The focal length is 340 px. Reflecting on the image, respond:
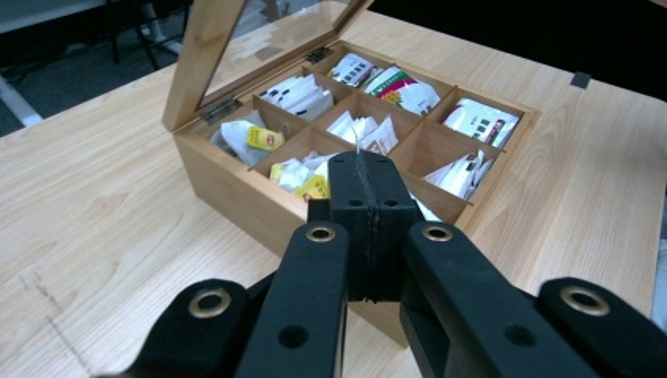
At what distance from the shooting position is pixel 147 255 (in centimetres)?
28.0

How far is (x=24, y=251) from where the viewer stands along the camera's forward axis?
279 mm

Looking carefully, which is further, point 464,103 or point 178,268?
point 464,103

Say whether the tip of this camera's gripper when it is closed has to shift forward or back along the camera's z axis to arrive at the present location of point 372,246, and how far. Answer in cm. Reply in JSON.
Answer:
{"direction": "back", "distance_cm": 2.3}

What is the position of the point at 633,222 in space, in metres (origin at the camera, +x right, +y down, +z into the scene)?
(0.283, 0.032, 0.319)

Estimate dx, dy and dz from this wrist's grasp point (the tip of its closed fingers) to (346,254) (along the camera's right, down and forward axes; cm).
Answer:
(-0.7, 1.2, -4.0)

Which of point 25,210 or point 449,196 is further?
point 25,210

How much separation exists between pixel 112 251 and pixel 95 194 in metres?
0.076

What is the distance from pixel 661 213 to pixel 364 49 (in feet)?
1.116

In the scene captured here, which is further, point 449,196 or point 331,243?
point 449,196

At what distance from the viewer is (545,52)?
26.66 inches

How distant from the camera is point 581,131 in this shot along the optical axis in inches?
16.33

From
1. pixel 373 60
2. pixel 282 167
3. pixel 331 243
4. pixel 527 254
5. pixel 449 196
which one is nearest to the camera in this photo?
pixel 331 243

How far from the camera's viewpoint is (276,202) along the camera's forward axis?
22.8 cm

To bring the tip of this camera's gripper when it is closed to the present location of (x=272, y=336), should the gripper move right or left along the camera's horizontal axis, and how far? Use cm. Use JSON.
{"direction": "left", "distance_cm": 1.9}

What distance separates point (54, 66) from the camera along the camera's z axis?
1783 millimetres

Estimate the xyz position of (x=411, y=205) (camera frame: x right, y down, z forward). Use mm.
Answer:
(20, 4, 86)

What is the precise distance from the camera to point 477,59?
535 millimetres

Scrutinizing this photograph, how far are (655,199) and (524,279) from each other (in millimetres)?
191

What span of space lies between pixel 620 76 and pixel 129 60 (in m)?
2.103

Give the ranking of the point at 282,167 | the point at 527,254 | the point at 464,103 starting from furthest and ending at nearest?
the point at 464,103
the point at 527,254
the point at 282,167

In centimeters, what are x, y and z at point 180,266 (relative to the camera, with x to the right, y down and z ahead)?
(-12.3, 6.2, 27.3)

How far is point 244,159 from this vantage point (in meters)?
0.265

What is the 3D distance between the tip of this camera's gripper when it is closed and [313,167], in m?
0.160

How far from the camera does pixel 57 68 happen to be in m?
1.767

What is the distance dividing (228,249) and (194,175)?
7.2 centimetres

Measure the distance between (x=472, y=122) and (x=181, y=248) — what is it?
0.281 m
